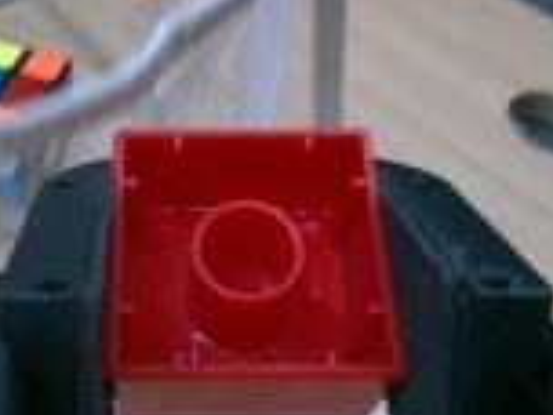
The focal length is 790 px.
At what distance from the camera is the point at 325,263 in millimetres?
106

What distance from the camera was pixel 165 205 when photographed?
4.38 inches

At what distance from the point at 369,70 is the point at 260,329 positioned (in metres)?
0.35

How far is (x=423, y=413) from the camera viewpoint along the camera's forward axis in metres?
0.08

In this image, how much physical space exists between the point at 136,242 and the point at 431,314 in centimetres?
4.1

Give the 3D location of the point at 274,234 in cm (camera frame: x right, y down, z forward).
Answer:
(-0.1, 0.3, 9.7)

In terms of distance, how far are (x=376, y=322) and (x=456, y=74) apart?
37.1 centimetres

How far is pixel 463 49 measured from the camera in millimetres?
457

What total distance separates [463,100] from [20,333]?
38.3 centimetres

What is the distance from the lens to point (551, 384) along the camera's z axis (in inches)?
2.96

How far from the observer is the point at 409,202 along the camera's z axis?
9.3 cm

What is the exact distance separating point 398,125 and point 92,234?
33.7 cm

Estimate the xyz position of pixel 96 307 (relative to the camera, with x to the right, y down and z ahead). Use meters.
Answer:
(-0.018, 0.010, 0.078)

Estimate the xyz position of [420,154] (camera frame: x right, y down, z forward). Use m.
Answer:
(0.068, -0.026, 0.394)

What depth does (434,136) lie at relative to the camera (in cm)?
40.5

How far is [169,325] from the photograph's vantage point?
0.10 m

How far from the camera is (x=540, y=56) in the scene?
0.47 m
